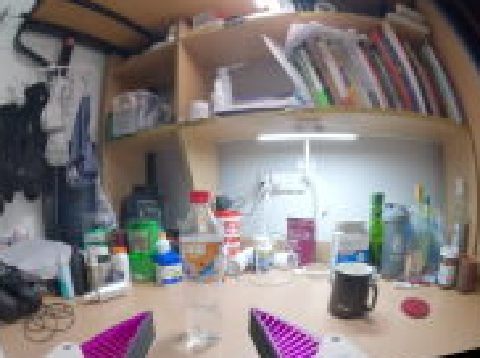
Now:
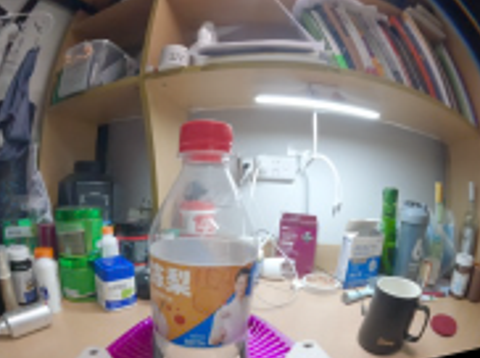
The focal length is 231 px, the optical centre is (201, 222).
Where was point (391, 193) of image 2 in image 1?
[377, 197]
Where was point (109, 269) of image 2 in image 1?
[165, 259]
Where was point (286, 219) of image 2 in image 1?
[290, 223]
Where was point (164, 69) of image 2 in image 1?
[192, 120]
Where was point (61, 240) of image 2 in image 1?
[132, 242]
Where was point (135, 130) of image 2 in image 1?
[176, 155]
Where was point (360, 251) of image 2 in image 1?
[346, 245]
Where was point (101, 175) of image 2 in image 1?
[154, 195]
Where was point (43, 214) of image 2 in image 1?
[111, 225]
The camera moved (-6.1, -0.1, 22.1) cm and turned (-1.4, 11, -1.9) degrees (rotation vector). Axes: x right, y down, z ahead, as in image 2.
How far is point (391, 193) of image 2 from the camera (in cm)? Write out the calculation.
Same point in image 1: (377, 197)
Lens distortion: too large to triangulate
Depth by eye ≈ 45.2 cm
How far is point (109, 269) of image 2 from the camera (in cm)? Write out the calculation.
Same point in image 1: (165, 259)
Lens distortion: too large to triangulate
Depth by eye ≈ 35.7 cm
